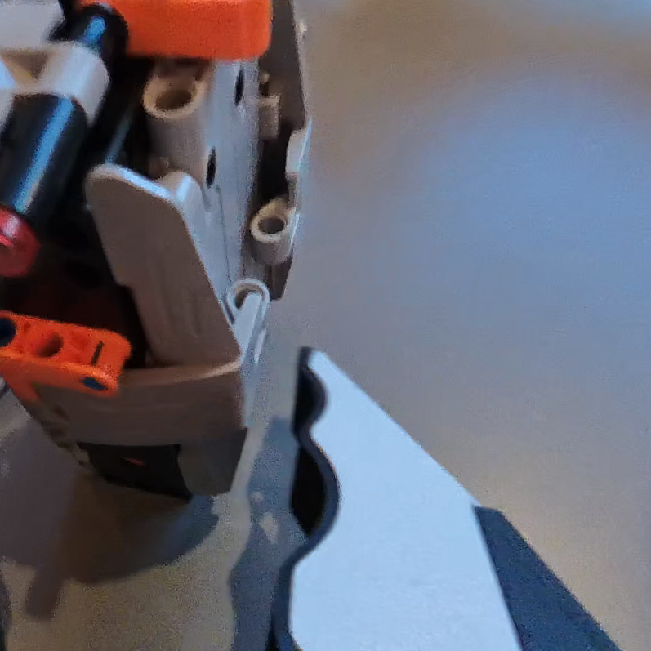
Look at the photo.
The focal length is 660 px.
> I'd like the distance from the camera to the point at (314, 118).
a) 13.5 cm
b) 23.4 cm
b
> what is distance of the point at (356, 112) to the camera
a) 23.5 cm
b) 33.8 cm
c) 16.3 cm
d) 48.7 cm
a
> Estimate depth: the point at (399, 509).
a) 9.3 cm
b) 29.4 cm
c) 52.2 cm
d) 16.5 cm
a
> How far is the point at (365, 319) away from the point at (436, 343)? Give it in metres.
0.019 m
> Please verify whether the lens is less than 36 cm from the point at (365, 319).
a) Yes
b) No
a
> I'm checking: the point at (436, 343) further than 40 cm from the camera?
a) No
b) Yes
a
